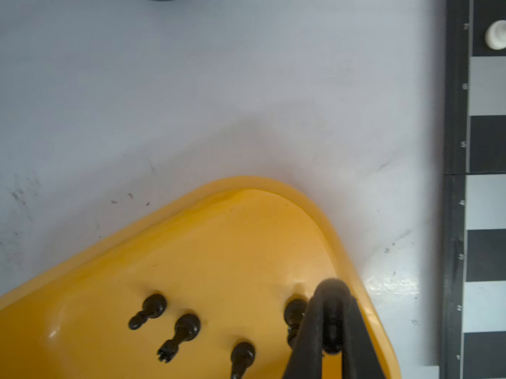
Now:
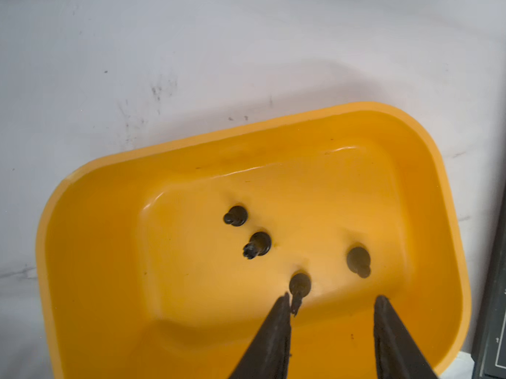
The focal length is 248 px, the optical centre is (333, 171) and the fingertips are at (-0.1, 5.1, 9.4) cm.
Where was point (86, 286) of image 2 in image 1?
out of view
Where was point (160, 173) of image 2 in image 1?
[54, 294]
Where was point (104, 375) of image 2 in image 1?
out of view
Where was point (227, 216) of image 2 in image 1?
[142, 312]
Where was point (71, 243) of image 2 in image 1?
out of view
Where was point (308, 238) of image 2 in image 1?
[239, 305]
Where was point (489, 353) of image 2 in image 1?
[452, 372]
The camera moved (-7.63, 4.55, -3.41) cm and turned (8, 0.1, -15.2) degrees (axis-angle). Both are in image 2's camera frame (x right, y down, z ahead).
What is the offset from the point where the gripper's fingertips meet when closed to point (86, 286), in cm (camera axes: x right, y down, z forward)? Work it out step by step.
Match in image 1: out of view, so can't triangulate
Estimated depth ≈ 16.1 cm
Right of the camera ≈ -16.1 cm
Down from the camera ≈ 7.0 cm
From the fingertips = (right, down, depth) - fingertips = (-16.1, 7.0, 16.1) - (-0.1, 5.1, 9.4) = (-16.0, 1.9, 6.7) cm
Is that point where the fingertips would close? no
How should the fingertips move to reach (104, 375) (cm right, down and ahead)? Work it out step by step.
Match in image 1: out of view, so can't triangulate
Estimated depth ≈ 15.8 cm
Right of the camera ≈ -14.7 cm
Down from the camera ≈ 12.2 cm
From the fingertips = (right, down, depth) - fingertips = (-14.7, 12.2, 15.8) - (-0.1, 5.1, 9.4) = (-14.6, 7.1, 6.4) cm
Is that point where the fingertips would close? no
